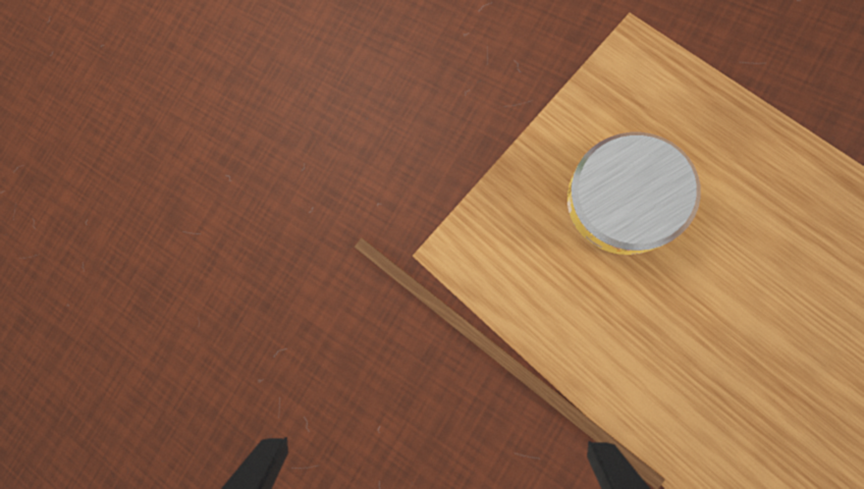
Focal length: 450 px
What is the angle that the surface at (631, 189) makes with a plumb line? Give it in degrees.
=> Roughly 90°.
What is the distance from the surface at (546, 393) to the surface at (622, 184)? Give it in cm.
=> Roughly 16 cm.
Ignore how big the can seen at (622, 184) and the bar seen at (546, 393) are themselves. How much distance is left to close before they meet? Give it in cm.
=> Roughly 11 cm.
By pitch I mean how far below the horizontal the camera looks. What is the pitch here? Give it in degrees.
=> Roughly 77°.
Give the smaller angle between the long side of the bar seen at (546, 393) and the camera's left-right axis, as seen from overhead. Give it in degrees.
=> Roughly 38°.
